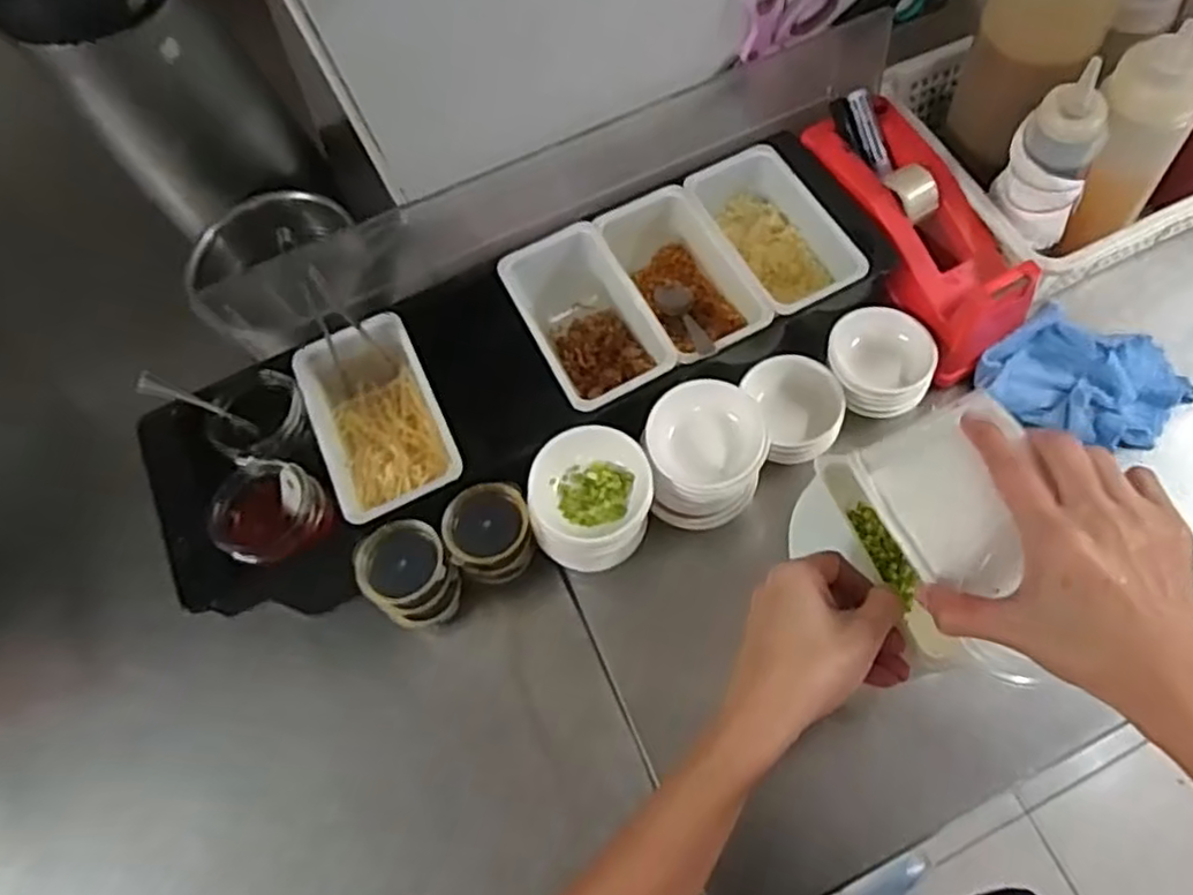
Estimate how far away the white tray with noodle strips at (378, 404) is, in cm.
50.7
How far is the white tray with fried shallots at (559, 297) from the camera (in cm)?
55.6
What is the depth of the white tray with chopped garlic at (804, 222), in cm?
57.3
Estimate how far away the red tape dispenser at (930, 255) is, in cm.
56.2
